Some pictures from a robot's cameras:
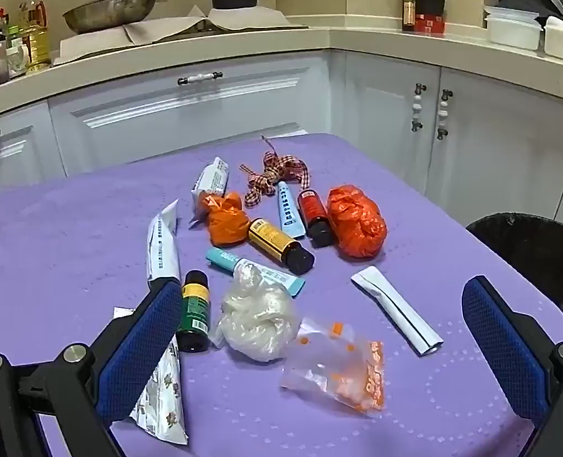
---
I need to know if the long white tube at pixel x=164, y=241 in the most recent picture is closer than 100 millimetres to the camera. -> no
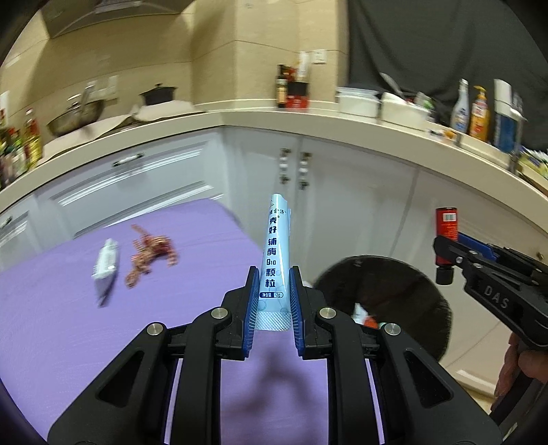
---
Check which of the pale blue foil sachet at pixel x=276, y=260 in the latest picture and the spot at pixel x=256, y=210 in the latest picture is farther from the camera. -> the spot at pixel x=256, y=210 in the latest picture
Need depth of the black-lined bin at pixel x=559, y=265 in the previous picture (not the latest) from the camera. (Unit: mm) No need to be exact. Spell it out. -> four hundred sixteen millimetres
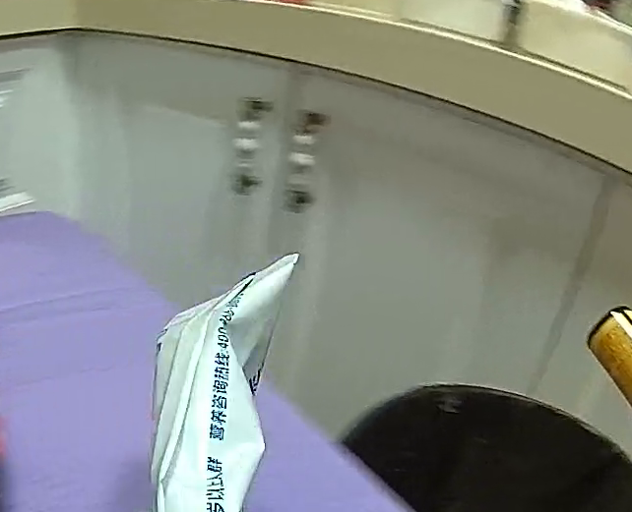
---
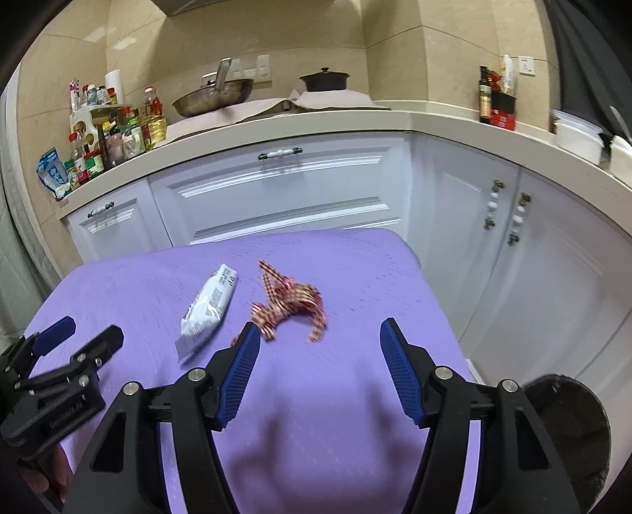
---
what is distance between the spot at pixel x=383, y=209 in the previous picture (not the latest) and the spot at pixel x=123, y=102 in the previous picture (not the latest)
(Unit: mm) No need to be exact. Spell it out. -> four hundred twelve millimetres
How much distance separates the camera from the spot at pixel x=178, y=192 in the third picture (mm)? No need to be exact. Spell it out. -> eight hundred seven millimetres
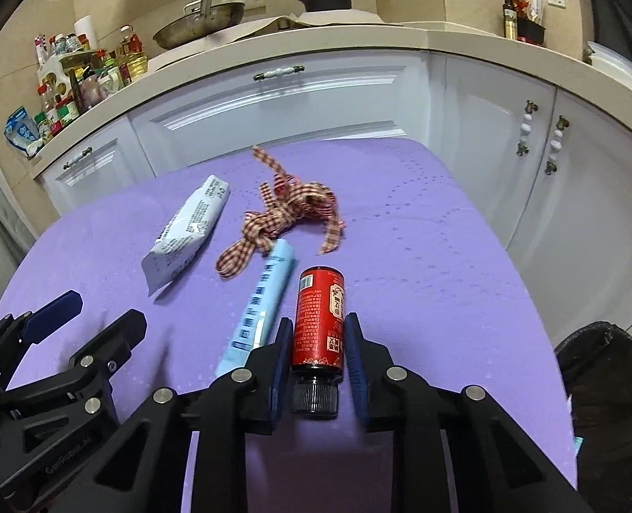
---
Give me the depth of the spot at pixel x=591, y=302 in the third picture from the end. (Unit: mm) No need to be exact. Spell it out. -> five hundred thirty-four millimetres
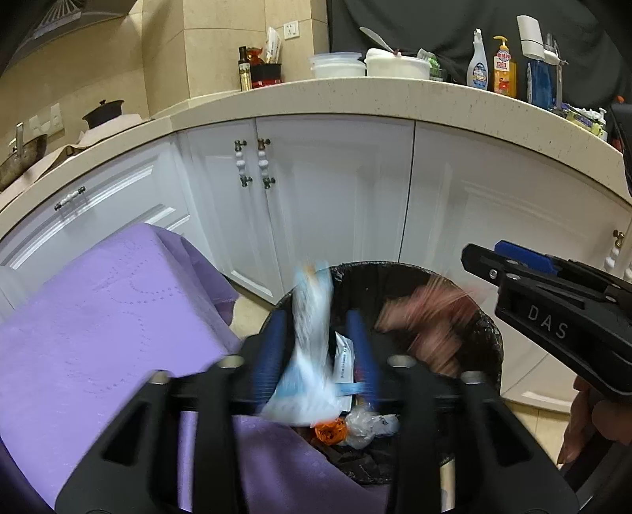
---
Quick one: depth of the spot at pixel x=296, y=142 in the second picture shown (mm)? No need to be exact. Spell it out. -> five hundred ninety-six millimetres
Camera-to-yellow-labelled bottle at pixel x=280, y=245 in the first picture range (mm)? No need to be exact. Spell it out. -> two hundred ninety-seven millimetres
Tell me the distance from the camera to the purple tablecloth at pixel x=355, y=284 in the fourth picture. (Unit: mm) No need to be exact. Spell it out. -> two hundred sixty-four millimetres
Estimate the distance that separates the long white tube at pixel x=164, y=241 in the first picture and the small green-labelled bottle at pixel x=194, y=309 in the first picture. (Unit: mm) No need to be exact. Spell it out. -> eighty-nine millimetres
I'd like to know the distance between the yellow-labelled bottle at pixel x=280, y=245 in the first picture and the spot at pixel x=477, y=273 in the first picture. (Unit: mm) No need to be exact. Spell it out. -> one hundred seventy-nine millimetres
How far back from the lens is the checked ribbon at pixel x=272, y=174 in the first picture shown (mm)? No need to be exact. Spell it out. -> four hundred sixteen millimetres
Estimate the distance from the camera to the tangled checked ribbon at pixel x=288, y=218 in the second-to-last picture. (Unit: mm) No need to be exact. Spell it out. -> one hundred eighty-seven millimetres
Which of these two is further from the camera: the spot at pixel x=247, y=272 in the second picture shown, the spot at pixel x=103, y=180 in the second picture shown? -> the spot at pixel x=103, y=180 in the second picture shown
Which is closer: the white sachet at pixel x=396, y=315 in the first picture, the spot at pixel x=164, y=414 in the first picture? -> the spot at pixel x=164, y=414 in the first picture
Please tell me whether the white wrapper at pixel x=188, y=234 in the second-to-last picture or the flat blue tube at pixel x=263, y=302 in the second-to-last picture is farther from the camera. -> the white wrapper
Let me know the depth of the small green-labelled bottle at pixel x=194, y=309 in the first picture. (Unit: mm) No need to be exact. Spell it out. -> two hundred thirty-nine millimetres
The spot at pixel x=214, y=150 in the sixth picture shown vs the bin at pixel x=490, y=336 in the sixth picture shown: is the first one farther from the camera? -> yes
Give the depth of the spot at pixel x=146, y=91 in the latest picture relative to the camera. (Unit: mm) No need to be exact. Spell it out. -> eight hundred eight millimetres
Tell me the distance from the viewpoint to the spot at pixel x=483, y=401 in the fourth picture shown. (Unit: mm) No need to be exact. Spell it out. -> sixty-three millimetres
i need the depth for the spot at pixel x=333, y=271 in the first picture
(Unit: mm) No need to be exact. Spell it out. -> two hundred ninety-three millimetres
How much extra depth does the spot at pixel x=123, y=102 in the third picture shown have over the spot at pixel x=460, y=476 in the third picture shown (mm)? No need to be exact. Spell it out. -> three hundred thirty-eight millimetres
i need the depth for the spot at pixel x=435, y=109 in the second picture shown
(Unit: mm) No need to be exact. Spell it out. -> six hundred twenty millimetres
